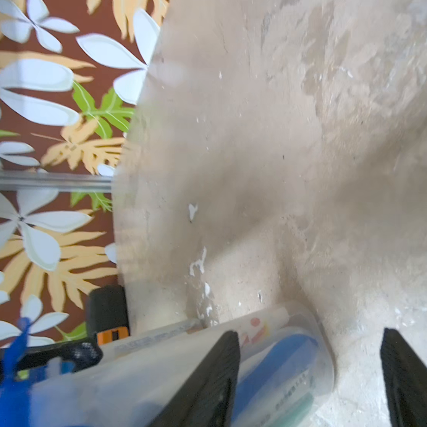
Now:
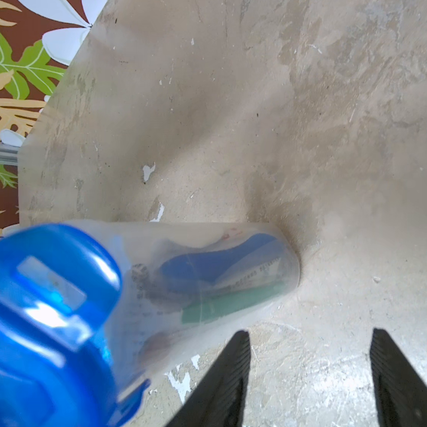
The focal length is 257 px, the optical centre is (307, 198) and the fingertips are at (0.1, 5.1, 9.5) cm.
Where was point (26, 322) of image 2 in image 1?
out of view
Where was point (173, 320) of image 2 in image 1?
out of view
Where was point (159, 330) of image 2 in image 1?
out of view
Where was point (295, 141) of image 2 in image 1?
[326, 192]
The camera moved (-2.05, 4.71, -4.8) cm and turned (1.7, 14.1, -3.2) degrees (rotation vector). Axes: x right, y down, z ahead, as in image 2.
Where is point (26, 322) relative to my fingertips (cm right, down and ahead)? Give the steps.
Match in image 1: out of view, so can't triangulate
Estimated depth: about 8.6 cm
Right of the camera: about -9.4 cm
Down from the camera: about 3.9 cm
From the fingertips = (right, down, depth) - fingertips = (-9.4, 3.9, 8.6) - (0.1, 5.1, 9.5) = (-9.5, -1.2, -0.9) cm
Would closing now pinch that exact spot? no
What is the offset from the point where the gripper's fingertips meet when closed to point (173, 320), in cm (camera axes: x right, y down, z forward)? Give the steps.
Match in image 1: out of view, so can't triangulate
Estimated depth: about 11.5 cm
Right of the camera: about -6.0 cm
Down from the camera: about 5.1 cm
From the fingertips = (right, down, depth) - fingertips = (-6.0, 5.1, 11.5) - (0.1, 5.1, 9.5) = (-6.1, 0.0, 2.0) cm
Would closing now pinch that exact spot? no
